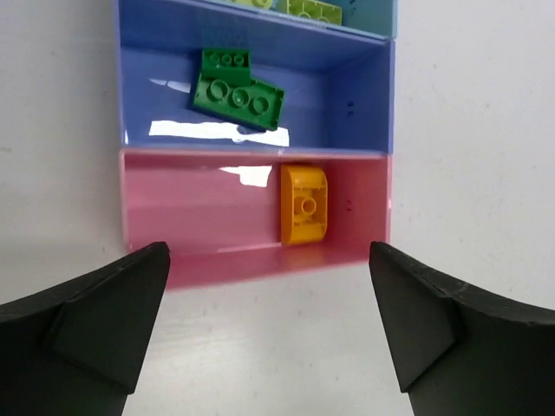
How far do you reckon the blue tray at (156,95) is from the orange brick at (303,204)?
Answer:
13.0 centimeters
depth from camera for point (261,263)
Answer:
It's 22.4 centimeters away.
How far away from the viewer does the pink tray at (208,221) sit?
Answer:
Roughly 25.1 centimeters.
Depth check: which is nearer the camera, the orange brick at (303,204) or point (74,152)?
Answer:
That would be point (74,152).
